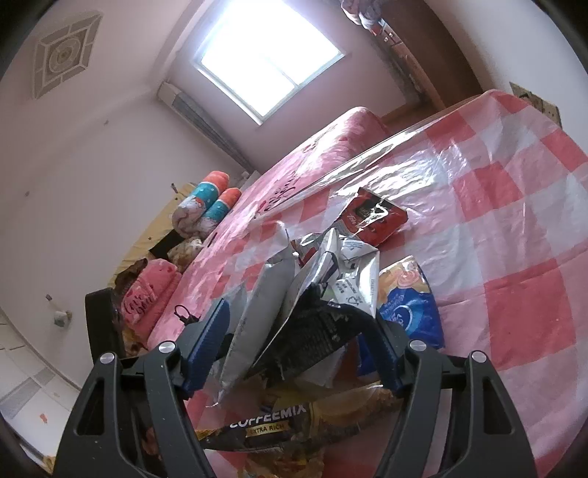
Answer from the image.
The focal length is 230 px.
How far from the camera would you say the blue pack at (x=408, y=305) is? Approx. 12.0 cm.
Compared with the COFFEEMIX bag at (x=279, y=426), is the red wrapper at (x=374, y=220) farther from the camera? Yes.
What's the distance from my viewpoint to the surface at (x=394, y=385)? Approx. 6.1 cm.
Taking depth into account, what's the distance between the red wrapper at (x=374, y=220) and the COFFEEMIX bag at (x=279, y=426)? Approx. 17.6 cm.
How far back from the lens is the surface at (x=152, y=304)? Approx. 143.3 cm.
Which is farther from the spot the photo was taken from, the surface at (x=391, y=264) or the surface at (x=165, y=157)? The surface at (x=165, y=157).
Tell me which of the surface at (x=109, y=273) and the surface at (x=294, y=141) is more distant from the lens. The surface at (x=294, y=141).
